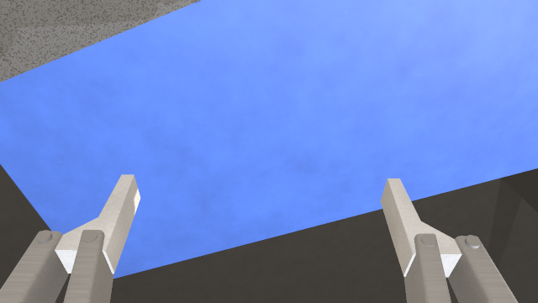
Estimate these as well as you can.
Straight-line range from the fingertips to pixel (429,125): 399mm.
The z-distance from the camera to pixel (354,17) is 389mm.
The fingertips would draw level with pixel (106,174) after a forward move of 212mm.
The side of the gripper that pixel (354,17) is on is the right.
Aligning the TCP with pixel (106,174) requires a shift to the left.
